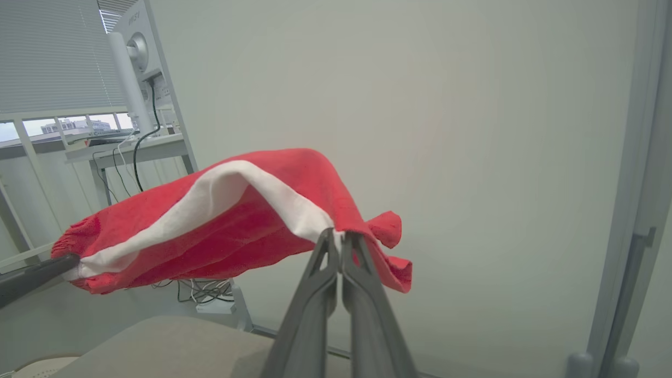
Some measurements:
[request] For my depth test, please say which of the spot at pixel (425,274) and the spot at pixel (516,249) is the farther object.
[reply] The spot at pixel (425,274).
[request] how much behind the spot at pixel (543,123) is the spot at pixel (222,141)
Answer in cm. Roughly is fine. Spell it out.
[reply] Twenty-eight centimetres.
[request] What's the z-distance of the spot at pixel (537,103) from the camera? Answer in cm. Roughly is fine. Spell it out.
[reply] Thirty-nine centimetres.
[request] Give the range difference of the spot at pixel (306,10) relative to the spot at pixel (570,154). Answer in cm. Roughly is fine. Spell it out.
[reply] Ten centimetres.
